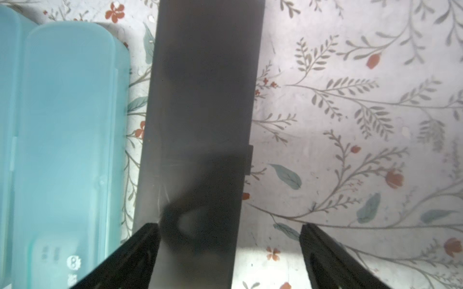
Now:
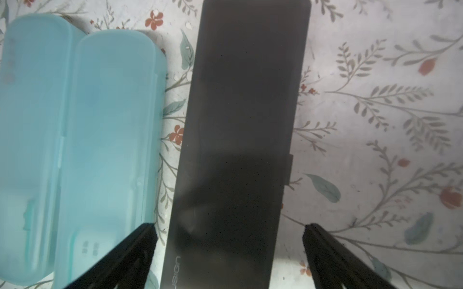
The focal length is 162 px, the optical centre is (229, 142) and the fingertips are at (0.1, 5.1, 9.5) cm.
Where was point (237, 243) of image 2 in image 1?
[204, 234]
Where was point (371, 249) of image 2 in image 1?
[329, 230]
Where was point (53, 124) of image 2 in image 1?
[3, 124]
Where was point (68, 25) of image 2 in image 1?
[17, 15]
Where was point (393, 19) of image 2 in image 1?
[344, 16]
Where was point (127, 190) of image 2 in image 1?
[89, 190]
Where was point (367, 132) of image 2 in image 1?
[323, 122]
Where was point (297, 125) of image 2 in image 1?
[261, 118]
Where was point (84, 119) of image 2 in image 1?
[38, 117]
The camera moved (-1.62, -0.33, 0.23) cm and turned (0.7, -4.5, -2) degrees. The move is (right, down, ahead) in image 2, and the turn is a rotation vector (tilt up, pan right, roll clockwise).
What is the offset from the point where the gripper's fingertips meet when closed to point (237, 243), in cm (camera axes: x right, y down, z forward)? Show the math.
Same point in image 1: (204, 234)
Lens distortion: small
Corrected for the turn = (204, 234) rotated by (-0.7, 4.5, 2) degrees = (214, 235)
Parallax in x = 214 - 237 = -23 px
Pixels from centre = 214 - 229 = -15 px
Depth = (focal length * move right - pixels from centre * move ahead) / parallax = (162 * (-1.62) - (-15) * 0.23) / (-23) = (-262.44 - (-3.45)) / (-23) = -258.99 / (-23) = 11.3 cm
Right of the camera ≈ 0.5 cm
Down from the camera ≈ 6.5 cm
From the fingertips = (right, down, depth) - fingertips = (0.5, 6.5, 11.3) - (0.1, 5.1, 9.5) = (0.4, 1.4, 1.8) cm
Between the fingers? no
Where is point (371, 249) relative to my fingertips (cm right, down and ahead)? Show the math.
Same point in image 1: (329, 230)
Lens distortion: small
Corrected for the turn = (329, 230) rotated by (-0.7, 4.5, 2) degrees = (345, 241)
Parallax in x = 345 - 371 = -26 px
Pixels from centre = 345 - 229 = 116 px
Depth = (focal length * move right - pixels from centre * move ahead) / parallax = (162 * (-1.62) - 116 * 0.23) / (-26) = (-262.44 - 26.68) / (-26) = -289.12 / (-26) = 11.1 cm
Right of the camera ≈ 9.8 cm
Down from the camera ≈ 6.8 cm
From the fingertips = (right, down, depth) - fingertips = (9.8, 6.8, 11.1) - (0.1, 5.1, 9.5) = (9.7, 1.7, 1.6) cm
Between the fingers? no
